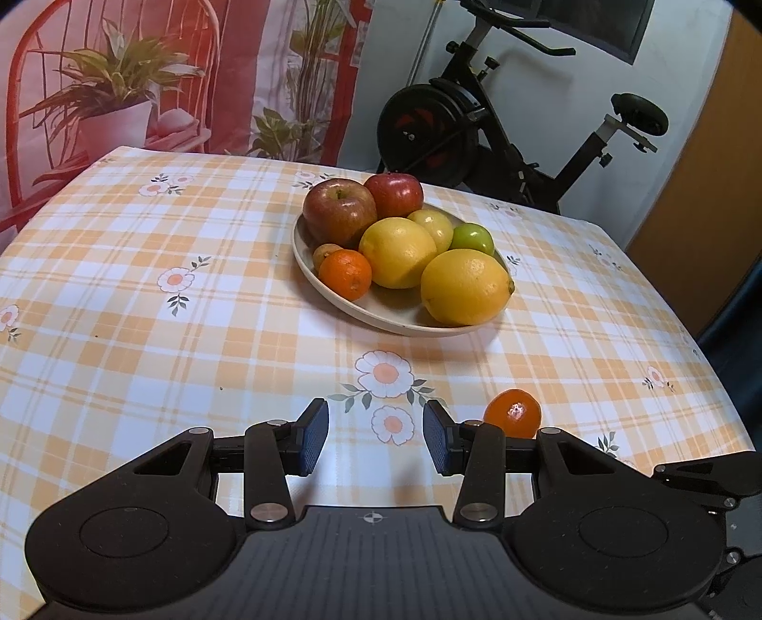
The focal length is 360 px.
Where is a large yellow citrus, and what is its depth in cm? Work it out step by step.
Pixel: (398, 248)
Endpoints: (376, 284), (413, 221)
Size in the image = √((413 - 376)² + (284 - 221)²) = 73 px
Actual size ≈ 5.6 cm
Depth = focal length · actual size / size in the image = 360 · 5.6 / 73 = 27.6 cm
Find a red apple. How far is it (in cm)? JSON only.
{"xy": [337, 210], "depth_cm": 26.9}
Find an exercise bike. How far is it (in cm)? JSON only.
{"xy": [429, 126], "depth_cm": 123.7}
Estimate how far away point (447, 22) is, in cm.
119.0
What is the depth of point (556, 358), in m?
0.286
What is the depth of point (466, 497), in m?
0.066
